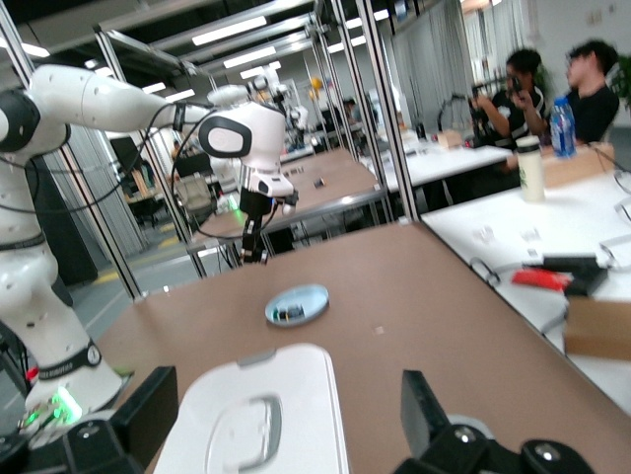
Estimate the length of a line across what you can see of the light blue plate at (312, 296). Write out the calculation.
Real span ≈ 18.4 cm
Edges: (267, 319), (327, 292)
Span in pixels = √((327 − 267)² + (319 − 292)²) = 66 px
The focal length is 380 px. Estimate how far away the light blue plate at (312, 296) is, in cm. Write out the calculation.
Distance from the camera = focal length × real span ÷ span in pixels = 380 × 18.4 ÷ 66 = 105.9 cm
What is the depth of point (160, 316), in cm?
130.8
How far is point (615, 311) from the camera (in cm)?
64.9
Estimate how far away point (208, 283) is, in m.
1.475
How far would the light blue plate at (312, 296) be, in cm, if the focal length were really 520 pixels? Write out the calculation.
Distance from the camera = focal length × real span ÷ span in pixels = 520 × 18.4 ÷ 66 = 145.0 cm
